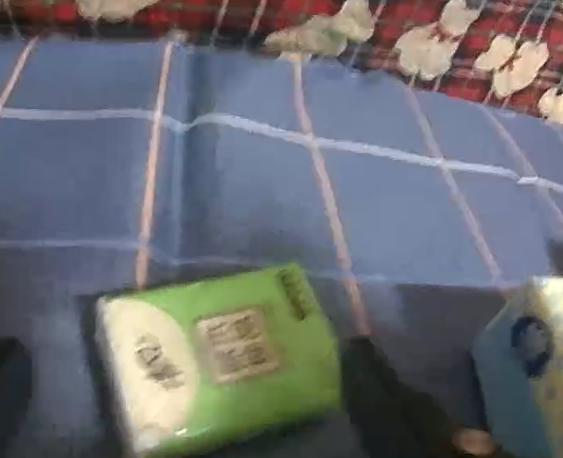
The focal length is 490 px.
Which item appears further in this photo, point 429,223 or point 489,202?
point 489,202

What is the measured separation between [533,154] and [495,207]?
105 millimetres

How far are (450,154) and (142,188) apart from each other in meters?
0.204

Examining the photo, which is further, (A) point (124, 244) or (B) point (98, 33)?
(B) point (98, 33)

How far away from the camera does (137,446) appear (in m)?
0.113

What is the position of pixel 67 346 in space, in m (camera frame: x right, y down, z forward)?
(-0.070, 0.040, 0.146)

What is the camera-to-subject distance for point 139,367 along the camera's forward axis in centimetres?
12.3

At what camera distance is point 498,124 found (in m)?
0.369

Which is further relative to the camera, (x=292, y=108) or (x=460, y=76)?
(x=460, y=76)

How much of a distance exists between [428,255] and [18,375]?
7.68 inches

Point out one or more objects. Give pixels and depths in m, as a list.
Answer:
- green tissue pack (218, 366): 0.131 m

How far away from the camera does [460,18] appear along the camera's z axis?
1.085 feet

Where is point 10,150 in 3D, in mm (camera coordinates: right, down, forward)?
(-129, -38, 205)

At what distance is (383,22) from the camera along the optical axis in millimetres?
324

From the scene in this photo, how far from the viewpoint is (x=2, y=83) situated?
0.786 ft

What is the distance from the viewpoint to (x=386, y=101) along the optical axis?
327mm

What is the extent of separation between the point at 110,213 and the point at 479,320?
174 mm

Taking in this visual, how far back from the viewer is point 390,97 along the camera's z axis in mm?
332
